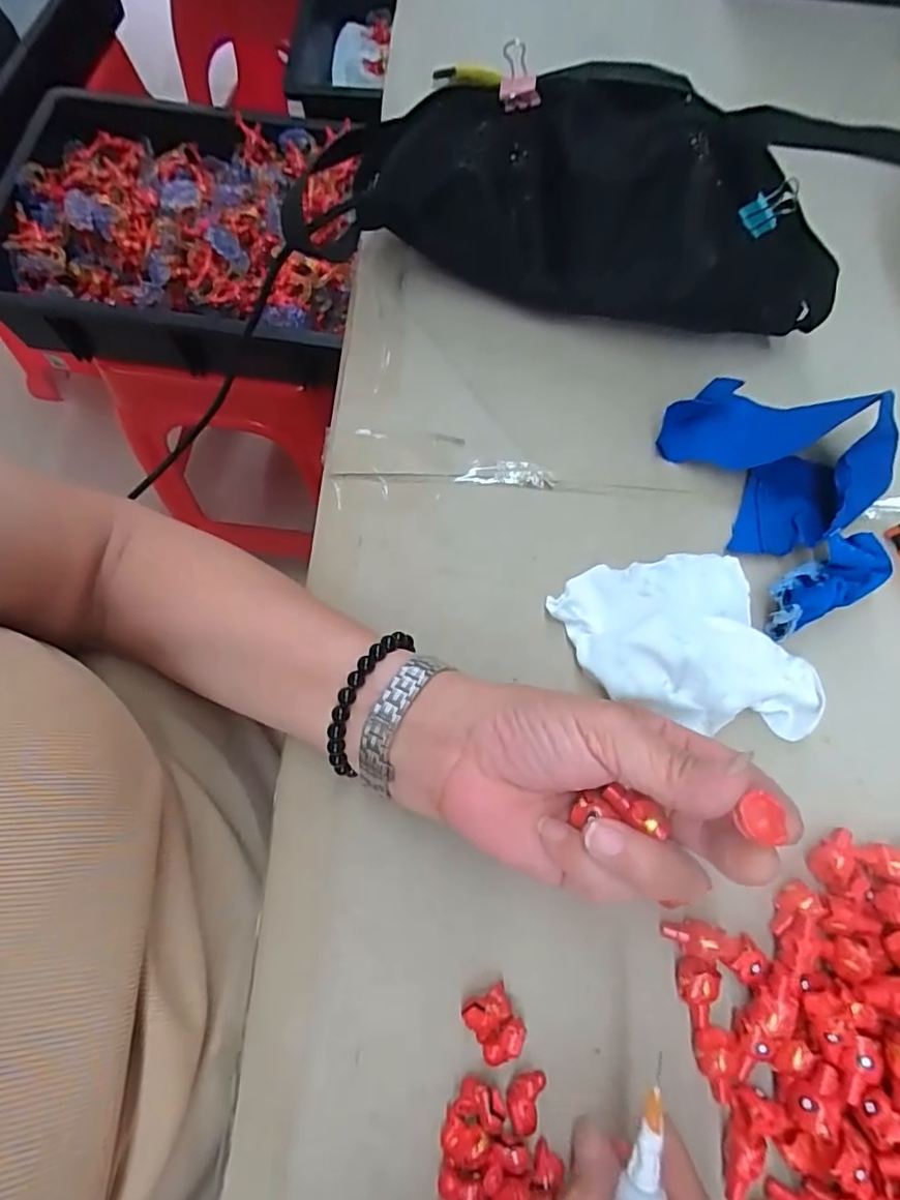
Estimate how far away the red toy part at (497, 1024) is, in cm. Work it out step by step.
Edges: (477, 991), (515, 1060)
Actual span ≈ 3.4 cm
Span in pixels = √((515 - 477)² + (1060 - 991)²) = 79 px
Focal length ≈ 600 px
Depth = focal length × actual span / span in pixels = 600 × 3.4 / 79 = 25.8 cm
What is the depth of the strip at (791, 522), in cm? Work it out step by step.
Edges: (778, 408), (778, 640)
Actual span ≈ 12.4 cm
Span in pixels = 640 - 408 = 232 px
Depth = focal length × actual span / span in pixels = 600 × 12.4 / 232 = 32.1 cm
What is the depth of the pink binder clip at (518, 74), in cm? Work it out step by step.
Edges: (510, 39), (523, 110)
Actual span ≈ 3.7 cm
Span in pixels = √((523 - 510)² + (110 - 39)²) = 72 px
Depth = focal length × actual span / span in pixels = 600 × 3.7 / 72 = 30.8 cm
